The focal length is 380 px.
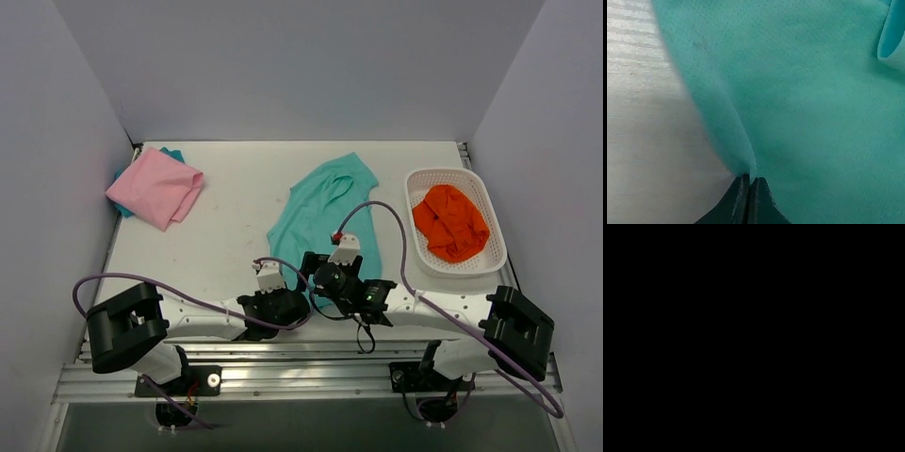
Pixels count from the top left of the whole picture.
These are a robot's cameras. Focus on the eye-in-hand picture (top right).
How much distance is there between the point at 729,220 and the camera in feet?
0.31

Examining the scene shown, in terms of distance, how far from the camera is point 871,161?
0.16 metres

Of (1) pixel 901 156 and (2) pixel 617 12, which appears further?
(1) pixel 901 156

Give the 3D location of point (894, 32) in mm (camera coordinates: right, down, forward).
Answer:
(57, -33, 156)

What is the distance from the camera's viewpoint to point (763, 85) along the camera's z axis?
0.15 m

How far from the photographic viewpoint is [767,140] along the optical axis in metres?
0.15

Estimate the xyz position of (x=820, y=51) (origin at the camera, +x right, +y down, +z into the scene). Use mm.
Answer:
(26, -24, 153)

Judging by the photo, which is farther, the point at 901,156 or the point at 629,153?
the point at 901,156

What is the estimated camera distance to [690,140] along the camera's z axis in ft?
0.48

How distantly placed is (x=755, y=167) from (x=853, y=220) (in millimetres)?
53

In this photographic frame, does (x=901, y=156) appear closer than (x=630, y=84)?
No

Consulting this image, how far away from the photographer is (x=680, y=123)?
14.4cm

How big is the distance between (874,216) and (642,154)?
4.10 inches

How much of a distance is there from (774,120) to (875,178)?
5.4 cm

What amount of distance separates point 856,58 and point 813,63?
0.02 meters

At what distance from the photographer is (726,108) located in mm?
145

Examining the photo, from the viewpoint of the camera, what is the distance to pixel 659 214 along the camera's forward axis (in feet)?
0.47
